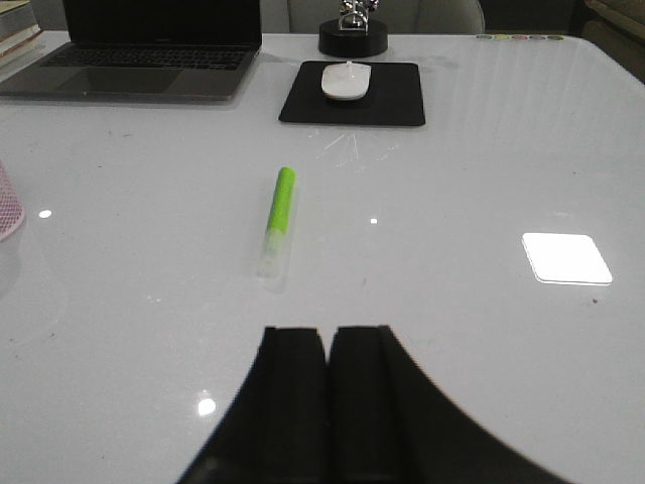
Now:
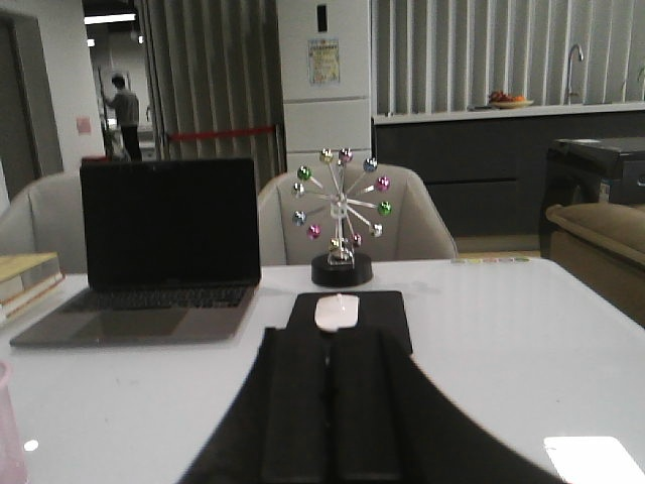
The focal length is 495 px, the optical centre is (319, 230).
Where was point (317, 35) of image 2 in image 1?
out of view
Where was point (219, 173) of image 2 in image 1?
out of view
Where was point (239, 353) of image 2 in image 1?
[238, 115]
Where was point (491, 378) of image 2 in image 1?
[506, 150]
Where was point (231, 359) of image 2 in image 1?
[230, 122]
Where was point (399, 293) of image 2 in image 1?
[415, 66]
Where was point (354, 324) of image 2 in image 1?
[363, 93]
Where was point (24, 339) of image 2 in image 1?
[5, 88]
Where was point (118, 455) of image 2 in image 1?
[115, 199]
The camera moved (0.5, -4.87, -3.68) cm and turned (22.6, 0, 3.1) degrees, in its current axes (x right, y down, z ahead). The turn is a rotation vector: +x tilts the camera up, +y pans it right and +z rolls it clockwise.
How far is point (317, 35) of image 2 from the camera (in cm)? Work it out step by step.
Match in image 1: out of view, so can't triangulate
Estimated depth ≈ 314.0 cm
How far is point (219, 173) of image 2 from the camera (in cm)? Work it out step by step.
Match in image 1: out of view, so can't triangulate
Estimated depth ≈ 82.7 cm
